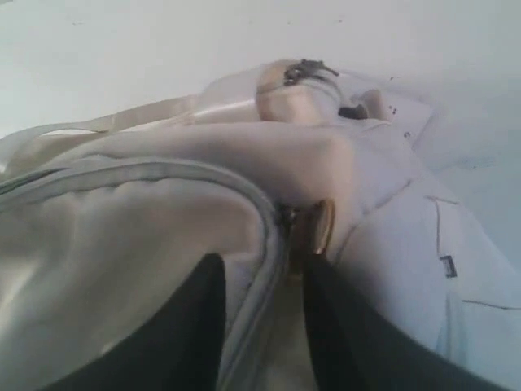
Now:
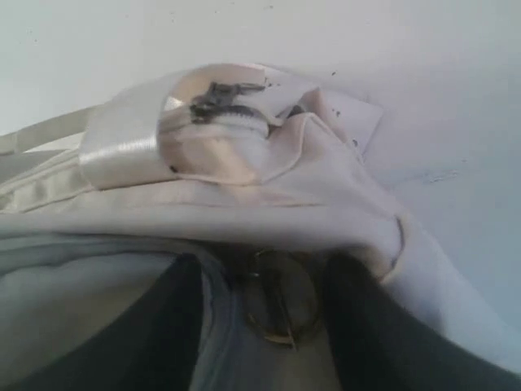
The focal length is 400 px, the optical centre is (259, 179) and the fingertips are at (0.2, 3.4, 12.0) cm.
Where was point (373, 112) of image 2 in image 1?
[425, 110]
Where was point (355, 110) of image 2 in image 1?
[409, 108]
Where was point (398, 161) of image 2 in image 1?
[445, 151]
